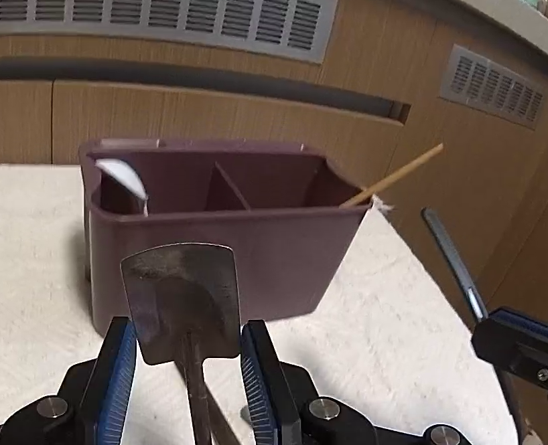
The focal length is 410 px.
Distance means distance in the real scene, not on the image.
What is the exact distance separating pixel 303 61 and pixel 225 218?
28.7cm

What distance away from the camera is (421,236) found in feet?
2.285

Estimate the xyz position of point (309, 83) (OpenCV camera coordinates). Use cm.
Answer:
(4.6, -16.2, 46.7)

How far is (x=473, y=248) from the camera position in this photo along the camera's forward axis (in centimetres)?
78.7

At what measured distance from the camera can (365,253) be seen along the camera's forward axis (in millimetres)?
424

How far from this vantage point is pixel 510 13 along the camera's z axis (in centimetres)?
45.7

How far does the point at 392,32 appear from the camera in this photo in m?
0.453

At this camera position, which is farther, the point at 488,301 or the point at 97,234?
the point at 488,301

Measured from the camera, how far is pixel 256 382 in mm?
99

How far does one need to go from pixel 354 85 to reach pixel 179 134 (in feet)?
0.718

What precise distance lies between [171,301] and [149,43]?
1.117 feet

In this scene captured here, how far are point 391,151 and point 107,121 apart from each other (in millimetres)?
376

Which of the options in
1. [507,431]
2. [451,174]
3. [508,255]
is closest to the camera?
[507,431]

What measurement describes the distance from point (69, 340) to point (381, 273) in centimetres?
29.2

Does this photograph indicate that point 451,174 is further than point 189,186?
Yes

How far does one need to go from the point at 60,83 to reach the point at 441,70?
18.76 inches

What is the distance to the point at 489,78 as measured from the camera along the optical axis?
1.787 ft

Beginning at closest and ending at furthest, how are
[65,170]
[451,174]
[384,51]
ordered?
1. [65,170]
2. [384,51]
3. [451,174]

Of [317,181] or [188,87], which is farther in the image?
[188,87]

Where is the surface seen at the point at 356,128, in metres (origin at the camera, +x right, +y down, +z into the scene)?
(0.109, -0.119, 0.517)

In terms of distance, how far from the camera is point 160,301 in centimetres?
11.1

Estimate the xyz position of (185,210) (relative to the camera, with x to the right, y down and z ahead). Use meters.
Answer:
(-0.064, -0.009, 0.293)

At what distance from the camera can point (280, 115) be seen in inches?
18.49
